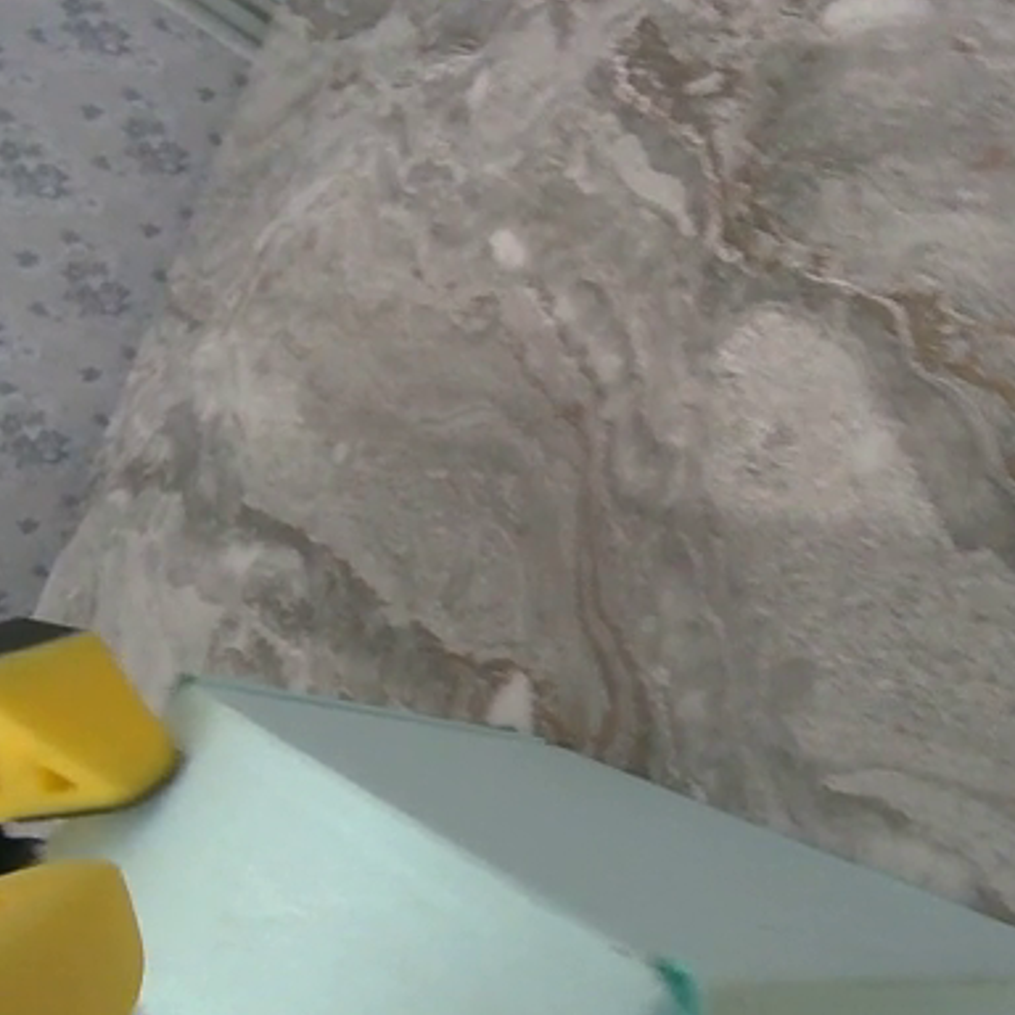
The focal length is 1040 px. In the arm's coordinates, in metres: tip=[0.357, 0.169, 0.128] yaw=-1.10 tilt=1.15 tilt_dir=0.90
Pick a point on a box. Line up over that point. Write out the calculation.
Box: at (471, 934)
Where the gripper would land: (1001, 967)
Offset right in the image ~ -0.028 m
Offset up in the image ~ 0.001 m
Image right, in the arm's axes = (cos(yaw), sin(yaw)) = (cos(-1.10), sin(-1.10)) = (0.454, -0.891)
Image up, in the arm's axes = (-sin(yaw), cos(yaw)) = (0.891, 0.454)
Move = offset right * image right + offset up * image up = -0.028 * (0.454, -0.891) + 0.001 * (0.891, 0.454) = (-0.012, 0.025) m
New position = tip + move = (0.357, 0.169) + (-0.012, 0.025) = (0.345, 0.194) m
Distance to move = sqrt((-0.012)**2 + 0.025**2) = 0.028 m
Lined up before the move (within 0.02 m)? 0.028 >= 0.02, so no
